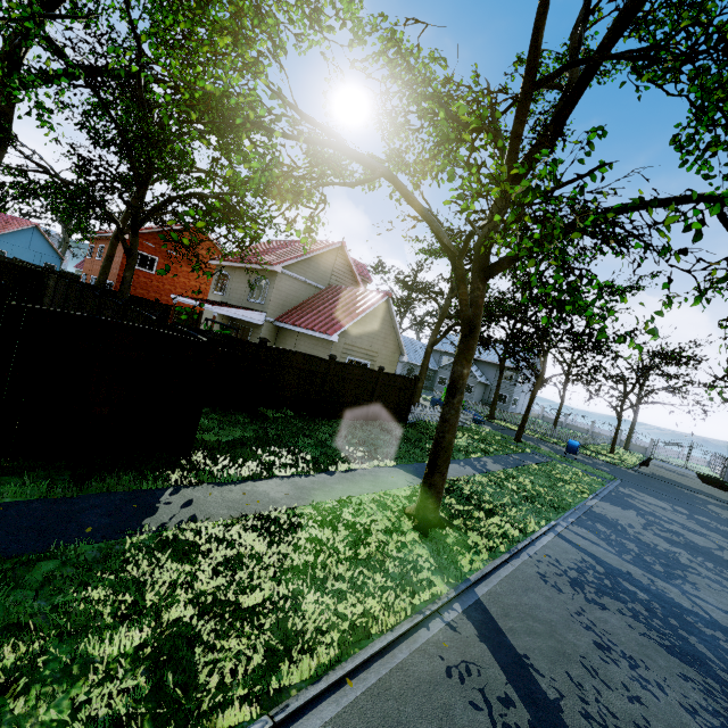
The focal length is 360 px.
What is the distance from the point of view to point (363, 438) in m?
13.1

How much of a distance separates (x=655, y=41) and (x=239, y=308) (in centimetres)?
1851

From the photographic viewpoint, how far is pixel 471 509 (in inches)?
365

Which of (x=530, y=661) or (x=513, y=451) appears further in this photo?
(x=513, y=451)

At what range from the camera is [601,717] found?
4.11m

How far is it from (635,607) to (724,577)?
5.65 m

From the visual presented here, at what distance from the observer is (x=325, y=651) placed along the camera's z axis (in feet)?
12.7

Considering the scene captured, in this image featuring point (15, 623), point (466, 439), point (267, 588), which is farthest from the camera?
point (466, 439)

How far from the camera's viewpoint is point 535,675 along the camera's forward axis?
4.46 m

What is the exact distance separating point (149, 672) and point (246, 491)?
11.9 ft

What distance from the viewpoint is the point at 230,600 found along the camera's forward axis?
417 cm

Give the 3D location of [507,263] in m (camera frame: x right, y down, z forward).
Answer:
(2.88, -2.01, 7.29)

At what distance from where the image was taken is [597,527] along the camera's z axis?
1114 cm

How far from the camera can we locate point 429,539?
7.06 m

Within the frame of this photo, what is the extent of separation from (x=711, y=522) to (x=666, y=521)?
463 cm

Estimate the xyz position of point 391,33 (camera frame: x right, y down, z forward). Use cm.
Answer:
(52, -616, 678)

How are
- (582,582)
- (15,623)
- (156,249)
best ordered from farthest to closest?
(156,249)
(582,582)
(15,623)

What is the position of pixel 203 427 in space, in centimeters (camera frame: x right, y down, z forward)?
(-389, 153, 880)

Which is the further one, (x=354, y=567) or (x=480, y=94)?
(x=480, y=94)

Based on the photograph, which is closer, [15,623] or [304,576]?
[15,623]

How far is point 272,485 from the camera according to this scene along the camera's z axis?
24.2 ft

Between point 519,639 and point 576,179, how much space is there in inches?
272

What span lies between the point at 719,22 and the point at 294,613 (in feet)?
31.3
